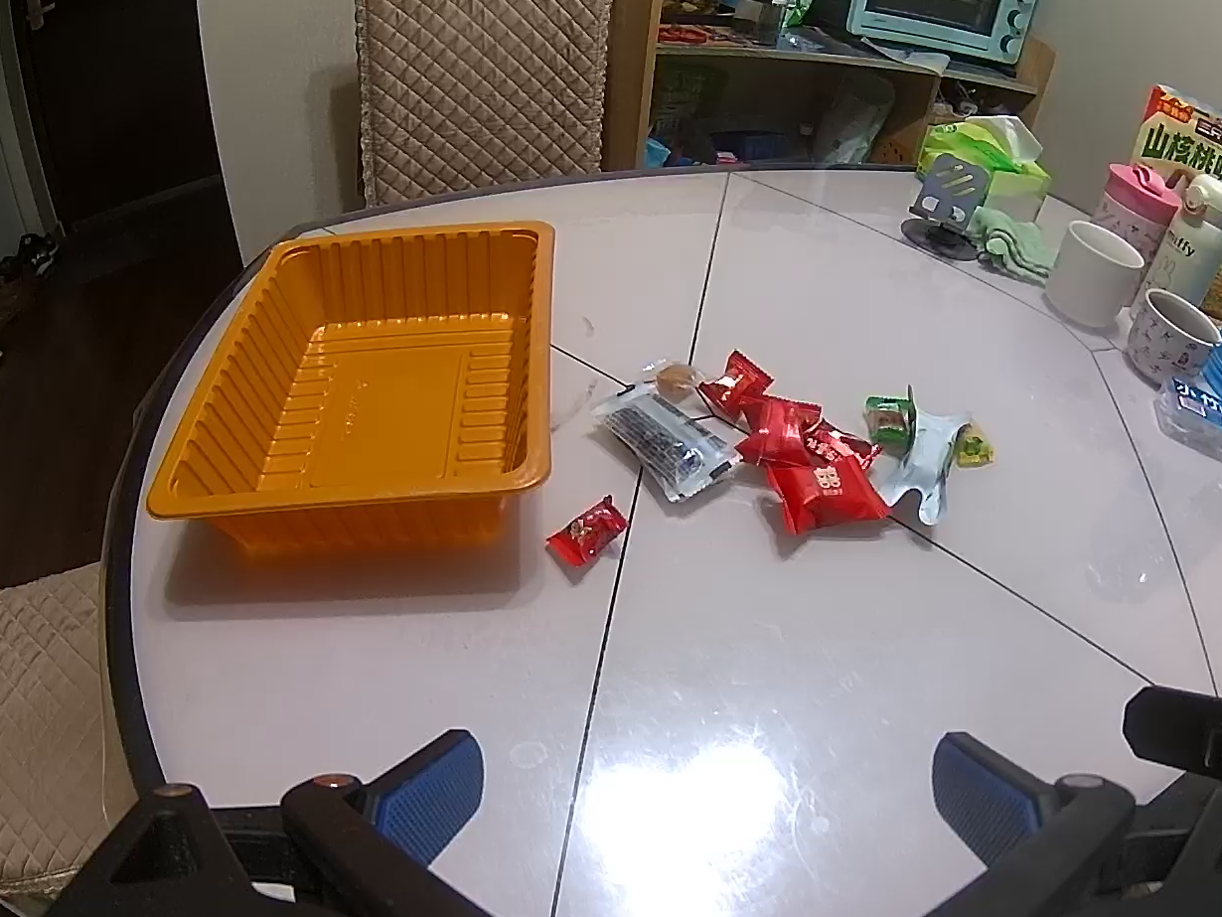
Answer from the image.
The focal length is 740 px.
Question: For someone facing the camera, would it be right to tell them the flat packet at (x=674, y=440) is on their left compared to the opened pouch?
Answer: no

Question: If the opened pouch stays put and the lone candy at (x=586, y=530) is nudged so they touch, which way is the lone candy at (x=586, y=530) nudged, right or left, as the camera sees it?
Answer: right

